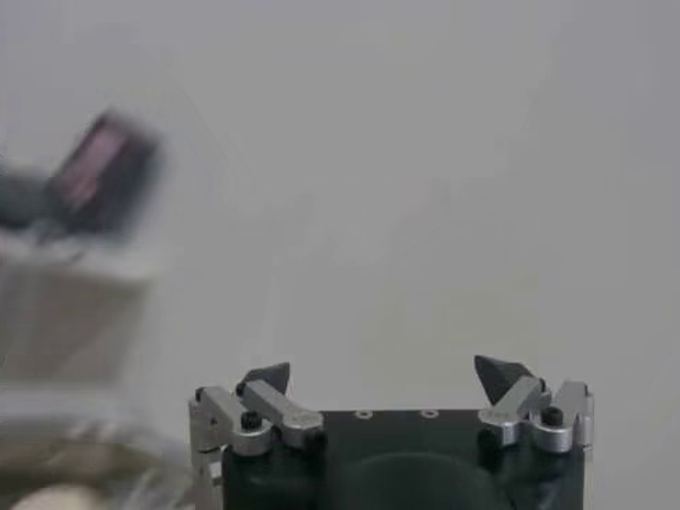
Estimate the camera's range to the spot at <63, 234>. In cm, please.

About 89.5 centimetres.

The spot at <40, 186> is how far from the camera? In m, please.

About 1.155 metres.

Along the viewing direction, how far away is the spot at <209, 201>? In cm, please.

About 90.3 centimetres.

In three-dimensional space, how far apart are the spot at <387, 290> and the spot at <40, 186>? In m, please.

About 0.973 metres.

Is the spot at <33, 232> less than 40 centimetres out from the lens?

No.

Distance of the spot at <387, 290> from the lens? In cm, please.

About 64.5 centimetres.

